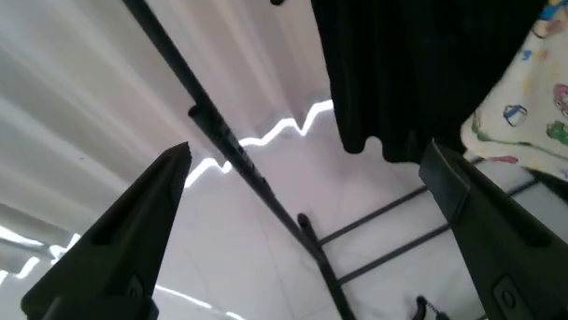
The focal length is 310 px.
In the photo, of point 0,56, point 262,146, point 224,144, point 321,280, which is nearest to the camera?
point 224,144

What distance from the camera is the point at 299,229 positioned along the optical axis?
73.8cm

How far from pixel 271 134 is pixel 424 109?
0.856 metres

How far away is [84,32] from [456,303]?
1170 millimetres

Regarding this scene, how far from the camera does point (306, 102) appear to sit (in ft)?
4.218

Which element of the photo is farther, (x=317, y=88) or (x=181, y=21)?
(x=317, y=88)

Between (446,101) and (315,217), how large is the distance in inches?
27.24

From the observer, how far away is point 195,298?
3.374 ft

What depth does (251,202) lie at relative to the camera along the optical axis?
47.37 inches

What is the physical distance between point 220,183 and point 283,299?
545 millimetres

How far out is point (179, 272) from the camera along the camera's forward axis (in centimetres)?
110.3

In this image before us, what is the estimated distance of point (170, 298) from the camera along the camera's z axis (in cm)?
105.4

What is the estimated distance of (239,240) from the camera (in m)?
1.121

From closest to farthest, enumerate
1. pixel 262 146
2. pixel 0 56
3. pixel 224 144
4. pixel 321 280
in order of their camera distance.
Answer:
pixel 224 144 < pixel 0 56 < pixel 321 280 < pixel 262 146

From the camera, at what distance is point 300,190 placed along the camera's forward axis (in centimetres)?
117.3

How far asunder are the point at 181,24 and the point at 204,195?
686 mm

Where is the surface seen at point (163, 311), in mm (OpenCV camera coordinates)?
(-416, 524, 1039)

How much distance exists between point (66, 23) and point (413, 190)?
1.091m

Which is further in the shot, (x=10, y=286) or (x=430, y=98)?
(x=10, y=286)

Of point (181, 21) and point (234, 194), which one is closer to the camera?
point (181, 21)

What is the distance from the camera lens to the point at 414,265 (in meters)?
0.899

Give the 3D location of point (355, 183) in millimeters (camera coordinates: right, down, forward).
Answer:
(265, 89, 1122)

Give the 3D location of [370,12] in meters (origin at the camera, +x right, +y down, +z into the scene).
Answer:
(0.134, -0.228, 0.467)
